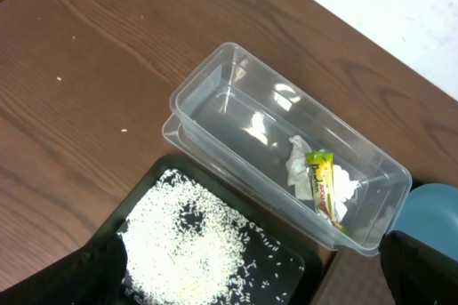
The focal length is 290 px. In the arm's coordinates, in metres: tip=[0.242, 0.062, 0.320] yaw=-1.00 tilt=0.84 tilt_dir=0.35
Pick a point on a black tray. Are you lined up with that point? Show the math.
Black tray: pixel (297, 282)
Spot straight below the gripper: (193, 252)
Offset right in the picture ≈ 0.148 m
Offset up in the picture ≈ -0.039 m
Picture right, in the arm's axes = (cos(yaw), sin(yaw)) = (cos(-1.00), sin(-1.00)) = (0.540, -0.841)
Picture up, in the arm's axes = (-sin(yaw), cos(yaw)) = (0.841, 0.540)
Move = offset right × picture right + offset up × picture up = 0.148 × (0.540, -0.841) + (-0.039) × (0.841, 0.540) = (0.047, -0.146) m
Goal = tip + move = (0.242, 0.062) + (0.047, -0.146) = (0.289, -0.084) m
Distance to move = √(0.047² + (-0.146)²) = 0.153 m
Lined up (within 0.02 m)? 0.153 ≥ 0.02, so no
